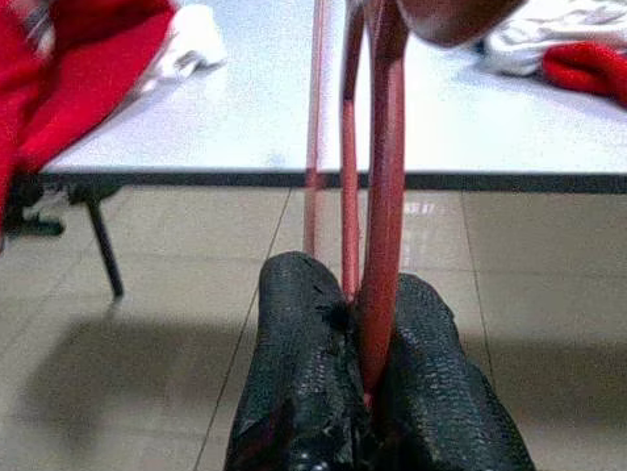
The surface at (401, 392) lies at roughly 2.4 inches from the camera.
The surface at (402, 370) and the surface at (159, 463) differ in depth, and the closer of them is the surface at (402, 370).
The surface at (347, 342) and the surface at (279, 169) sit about 11.8 inches from each other.
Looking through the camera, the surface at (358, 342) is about 2.7 inches away.
